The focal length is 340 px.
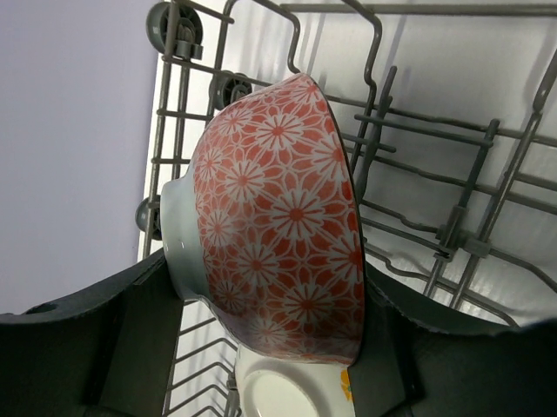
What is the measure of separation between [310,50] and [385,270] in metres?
0.158

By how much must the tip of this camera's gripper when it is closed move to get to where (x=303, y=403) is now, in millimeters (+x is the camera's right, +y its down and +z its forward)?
(20, 86, 32)

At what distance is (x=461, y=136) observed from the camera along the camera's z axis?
17.8 cm

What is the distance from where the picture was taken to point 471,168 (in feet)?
0.585

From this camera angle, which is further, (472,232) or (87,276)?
(87,276)

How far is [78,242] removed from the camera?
14.52 inches

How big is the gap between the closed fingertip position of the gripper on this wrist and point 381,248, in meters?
0.098

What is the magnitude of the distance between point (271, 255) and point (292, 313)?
0.017 m

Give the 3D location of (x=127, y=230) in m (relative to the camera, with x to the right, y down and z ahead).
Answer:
(-0.180, 0.024, 0.408)

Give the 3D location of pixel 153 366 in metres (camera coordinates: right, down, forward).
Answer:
(-0.038, 0.048, 0.104)

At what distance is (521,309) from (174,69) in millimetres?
343

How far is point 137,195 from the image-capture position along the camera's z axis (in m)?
0.401

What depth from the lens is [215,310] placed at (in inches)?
4.20

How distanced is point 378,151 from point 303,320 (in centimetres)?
14.6

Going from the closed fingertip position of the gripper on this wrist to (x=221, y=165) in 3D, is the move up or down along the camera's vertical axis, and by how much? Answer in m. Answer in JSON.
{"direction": "up", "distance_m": 0.031}

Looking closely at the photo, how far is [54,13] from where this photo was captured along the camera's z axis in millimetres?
282

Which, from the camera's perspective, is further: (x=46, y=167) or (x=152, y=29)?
(x=46, y=167)

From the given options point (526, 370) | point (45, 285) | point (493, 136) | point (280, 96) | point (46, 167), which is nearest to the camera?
point (526, 370)

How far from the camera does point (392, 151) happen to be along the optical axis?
203 millimetres

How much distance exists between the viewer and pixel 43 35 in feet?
0.925

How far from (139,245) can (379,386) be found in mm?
394

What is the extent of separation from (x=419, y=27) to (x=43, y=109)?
310 millimetres

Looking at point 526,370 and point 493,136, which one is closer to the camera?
point 526,370

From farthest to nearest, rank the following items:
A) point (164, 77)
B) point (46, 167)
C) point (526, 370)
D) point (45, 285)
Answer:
point (45, 285), point (46, 167), point (164, 77), point (526, 370)

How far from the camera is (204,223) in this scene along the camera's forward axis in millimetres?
98

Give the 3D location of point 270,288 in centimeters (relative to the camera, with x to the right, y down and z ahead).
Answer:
(-0.2, 2.1, 9.2)

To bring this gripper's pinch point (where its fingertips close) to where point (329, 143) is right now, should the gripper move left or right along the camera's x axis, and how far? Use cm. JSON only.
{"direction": "right", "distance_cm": 2.0}
